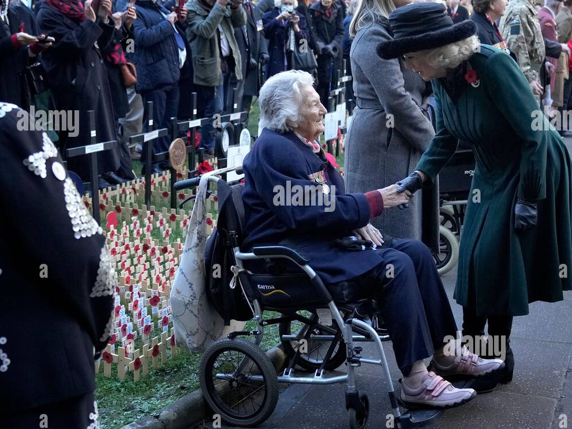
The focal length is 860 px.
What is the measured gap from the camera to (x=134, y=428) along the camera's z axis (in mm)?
3742

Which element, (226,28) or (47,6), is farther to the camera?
(226,28)

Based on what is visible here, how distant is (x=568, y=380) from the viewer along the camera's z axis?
4368mm

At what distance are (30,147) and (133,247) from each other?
12.8 feet

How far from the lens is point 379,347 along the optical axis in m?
3.59

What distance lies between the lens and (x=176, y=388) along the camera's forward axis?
4234 mm

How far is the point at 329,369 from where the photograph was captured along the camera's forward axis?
4.39m

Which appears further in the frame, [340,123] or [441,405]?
[340,123]

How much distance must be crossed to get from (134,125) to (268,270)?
673cm

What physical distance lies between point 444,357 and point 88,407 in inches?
93.0

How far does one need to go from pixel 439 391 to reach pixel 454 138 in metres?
1.27

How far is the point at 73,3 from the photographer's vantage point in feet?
25.3

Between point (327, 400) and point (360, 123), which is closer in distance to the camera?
point (327, 400)

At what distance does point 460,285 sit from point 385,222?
1129mm

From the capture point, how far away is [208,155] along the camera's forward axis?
28.2 feet

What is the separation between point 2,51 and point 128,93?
3.04 m

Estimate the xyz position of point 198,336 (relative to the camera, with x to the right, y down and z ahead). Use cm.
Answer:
(-42, 58, 409)

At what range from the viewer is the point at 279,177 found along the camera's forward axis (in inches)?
148

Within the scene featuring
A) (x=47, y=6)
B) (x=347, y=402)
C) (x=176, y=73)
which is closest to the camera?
(x=347, y=402)

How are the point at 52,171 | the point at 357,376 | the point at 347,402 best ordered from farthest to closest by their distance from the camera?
the point at 357,376, the point at 347,402, the point at 52,171

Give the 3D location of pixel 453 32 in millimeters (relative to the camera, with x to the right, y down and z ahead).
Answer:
(721, -783, 3697)

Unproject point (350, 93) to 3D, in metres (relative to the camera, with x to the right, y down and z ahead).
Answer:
(1.01, -1.92, 13.64)

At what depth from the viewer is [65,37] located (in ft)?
24.5
